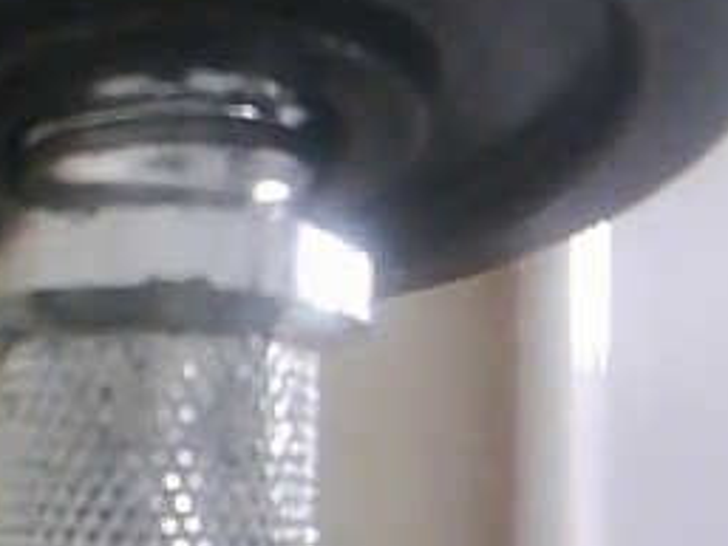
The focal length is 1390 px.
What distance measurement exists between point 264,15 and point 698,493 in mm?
138

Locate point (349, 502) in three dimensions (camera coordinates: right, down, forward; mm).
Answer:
(-2, 29, 175)

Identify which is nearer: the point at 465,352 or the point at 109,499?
the point at 109,499

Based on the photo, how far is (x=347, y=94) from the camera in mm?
92

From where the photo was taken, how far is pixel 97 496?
9.0 cm

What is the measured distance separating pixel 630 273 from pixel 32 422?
0.416 ft

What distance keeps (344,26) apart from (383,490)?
103 mm

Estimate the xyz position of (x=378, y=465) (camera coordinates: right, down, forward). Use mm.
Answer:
(2, 25, 179)

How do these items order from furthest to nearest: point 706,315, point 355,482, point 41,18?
point 706,315
point 355,482
point 41,18

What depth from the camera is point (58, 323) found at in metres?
0.09

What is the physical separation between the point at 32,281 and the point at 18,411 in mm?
11

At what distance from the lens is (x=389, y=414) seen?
18.1cm

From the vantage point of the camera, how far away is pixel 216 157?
0.09 meters

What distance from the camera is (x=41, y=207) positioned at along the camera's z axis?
9.0cm

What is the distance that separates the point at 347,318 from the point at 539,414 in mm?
99

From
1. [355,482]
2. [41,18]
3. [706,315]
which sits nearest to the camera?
[41,18]

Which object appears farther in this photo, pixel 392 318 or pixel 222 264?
pixel 392 318

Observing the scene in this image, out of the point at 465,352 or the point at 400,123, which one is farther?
the point at 465,352

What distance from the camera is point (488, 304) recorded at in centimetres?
19.2

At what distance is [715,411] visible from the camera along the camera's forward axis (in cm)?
20.6

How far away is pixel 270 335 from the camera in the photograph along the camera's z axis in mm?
93

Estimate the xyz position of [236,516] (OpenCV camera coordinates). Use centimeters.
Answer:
(-0.8, 1.6, 9.2)
